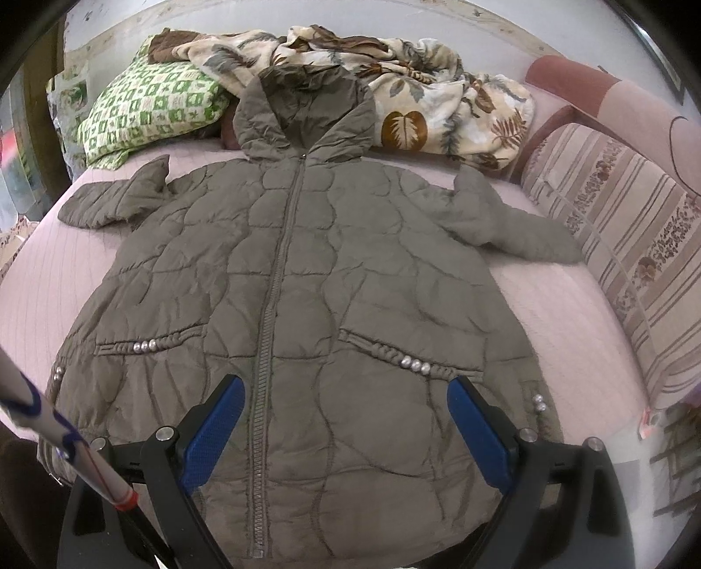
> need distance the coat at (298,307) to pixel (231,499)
Approx. 17.4 centimetres.
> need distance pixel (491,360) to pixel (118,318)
Approx. 37.0 centimetres.
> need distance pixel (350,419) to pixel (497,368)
Approx. 14.1 centimetres.
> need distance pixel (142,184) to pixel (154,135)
Approx. 32.3 centimetres.
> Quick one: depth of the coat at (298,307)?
Approx. 24.3 centimetres.
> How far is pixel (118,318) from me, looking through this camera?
Approx. 20.0 centimetres.
